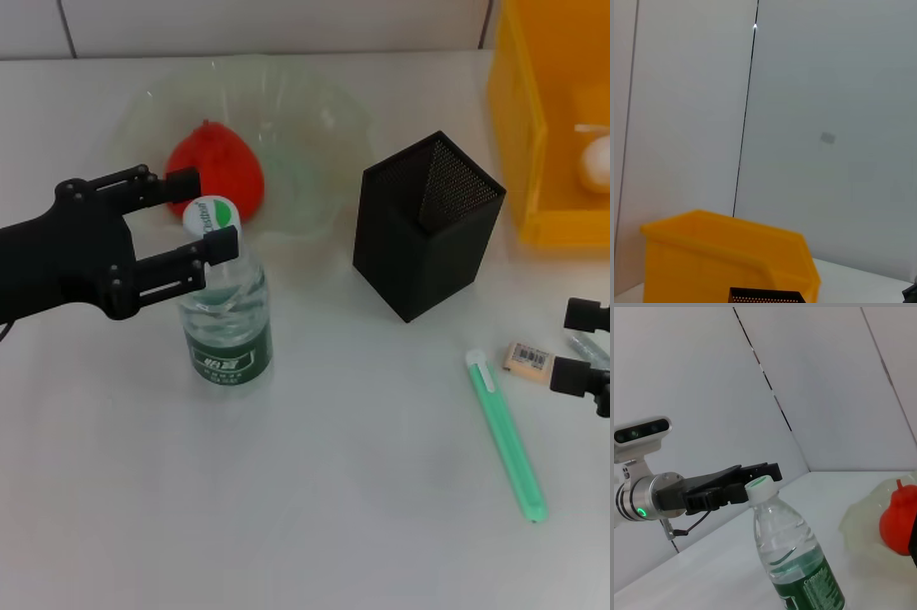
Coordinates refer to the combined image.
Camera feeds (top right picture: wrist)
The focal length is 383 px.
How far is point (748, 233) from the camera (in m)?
0.572
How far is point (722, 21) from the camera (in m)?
0.739
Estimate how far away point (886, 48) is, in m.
0.784
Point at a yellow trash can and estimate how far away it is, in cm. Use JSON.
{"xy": [729, 259], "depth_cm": 45.2}
